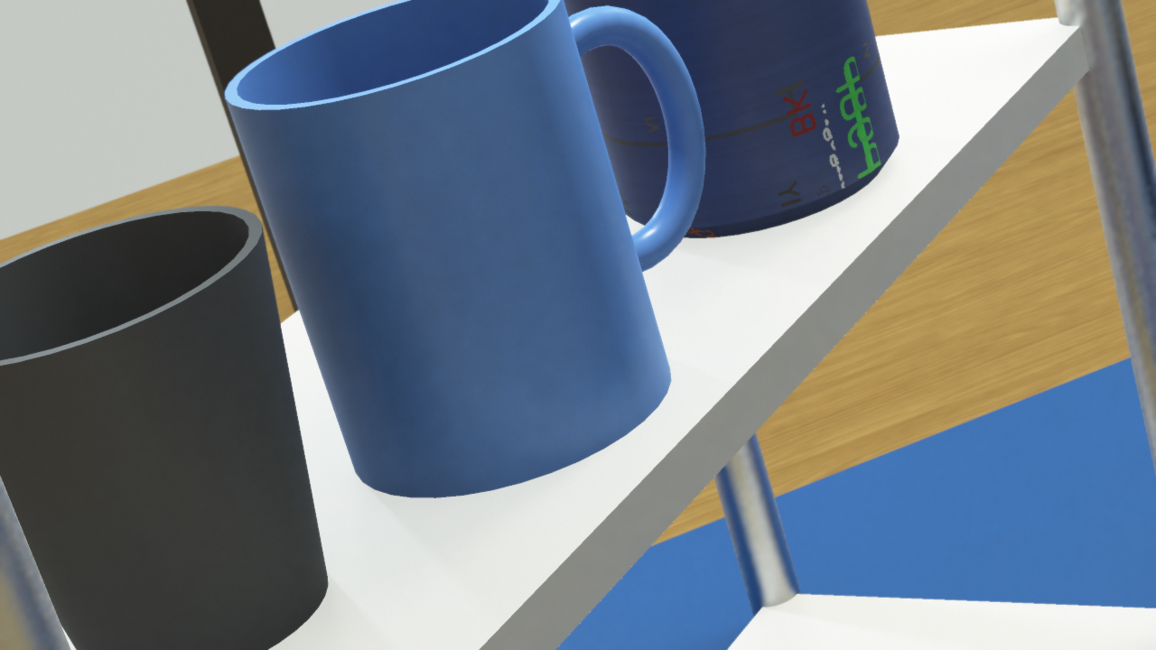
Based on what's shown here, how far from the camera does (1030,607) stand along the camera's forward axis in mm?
911

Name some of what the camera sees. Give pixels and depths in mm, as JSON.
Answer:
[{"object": "mug", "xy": [468, 233], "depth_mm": 558}]

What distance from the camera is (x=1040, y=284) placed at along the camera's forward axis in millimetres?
3429

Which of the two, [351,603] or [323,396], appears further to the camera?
[323,396]

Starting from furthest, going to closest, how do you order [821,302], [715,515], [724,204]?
[715,515] > [724,204] > [821,302]

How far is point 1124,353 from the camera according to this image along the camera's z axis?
315.1 cm

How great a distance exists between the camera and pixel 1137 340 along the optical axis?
82.7cm

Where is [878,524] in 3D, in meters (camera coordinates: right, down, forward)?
(0.128, 0.085, 1.037)

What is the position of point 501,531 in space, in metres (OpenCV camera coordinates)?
(-0.018, 0.047, 0.559)

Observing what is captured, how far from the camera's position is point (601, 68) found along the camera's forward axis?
2.259 feet

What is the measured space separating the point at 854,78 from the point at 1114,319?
8.692 feet

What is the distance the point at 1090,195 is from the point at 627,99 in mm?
3100

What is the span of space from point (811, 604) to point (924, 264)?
8.853ft

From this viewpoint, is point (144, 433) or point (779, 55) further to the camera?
point (779, 55)

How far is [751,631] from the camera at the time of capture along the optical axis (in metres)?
0.95

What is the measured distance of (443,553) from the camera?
0.56 metres

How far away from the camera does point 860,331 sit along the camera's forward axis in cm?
345.4

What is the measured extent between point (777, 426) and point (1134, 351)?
7.919 feet
